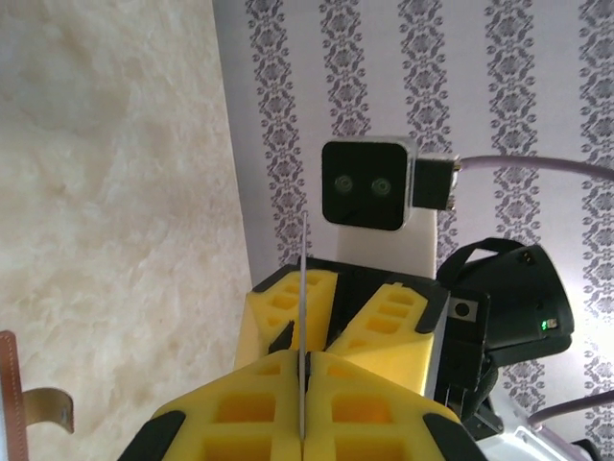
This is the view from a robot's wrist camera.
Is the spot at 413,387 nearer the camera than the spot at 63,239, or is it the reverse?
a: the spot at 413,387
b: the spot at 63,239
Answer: a
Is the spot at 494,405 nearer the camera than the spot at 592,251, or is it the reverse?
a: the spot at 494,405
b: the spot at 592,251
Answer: a
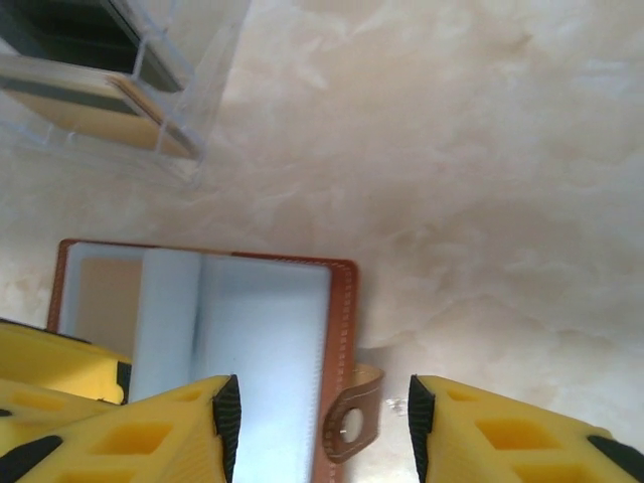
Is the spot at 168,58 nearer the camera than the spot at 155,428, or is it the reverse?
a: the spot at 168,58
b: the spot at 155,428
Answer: b
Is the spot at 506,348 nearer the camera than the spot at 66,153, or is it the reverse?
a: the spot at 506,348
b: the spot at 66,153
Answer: a
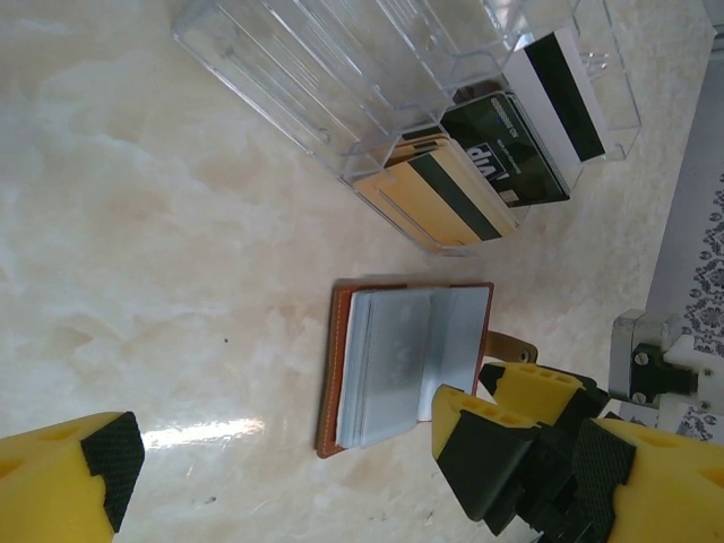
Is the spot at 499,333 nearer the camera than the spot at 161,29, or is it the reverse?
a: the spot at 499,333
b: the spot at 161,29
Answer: b
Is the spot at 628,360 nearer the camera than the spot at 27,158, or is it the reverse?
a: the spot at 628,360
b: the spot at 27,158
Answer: b
